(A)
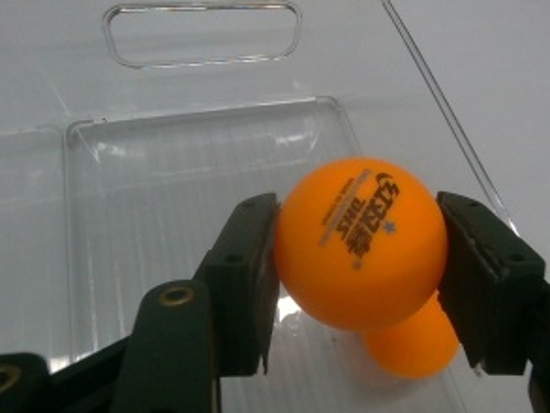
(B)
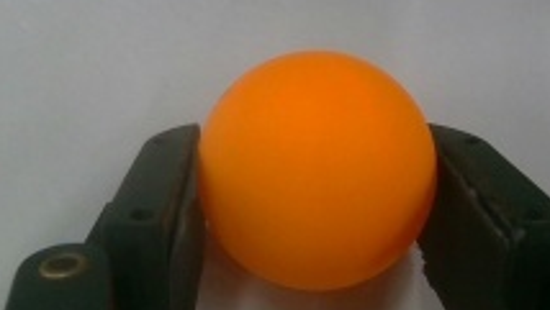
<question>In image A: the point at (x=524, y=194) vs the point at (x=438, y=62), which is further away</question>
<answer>The point at (x=438, y=62).</answer>
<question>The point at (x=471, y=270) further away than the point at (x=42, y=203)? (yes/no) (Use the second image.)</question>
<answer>No.</answer>
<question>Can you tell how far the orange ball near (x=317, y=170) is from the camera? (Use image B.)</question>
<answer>Approx. 71 millimetres.</answer>
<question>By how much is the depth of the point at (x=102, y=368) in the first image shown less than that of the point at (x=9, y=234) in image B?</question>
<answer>38 millimetres.</answer>
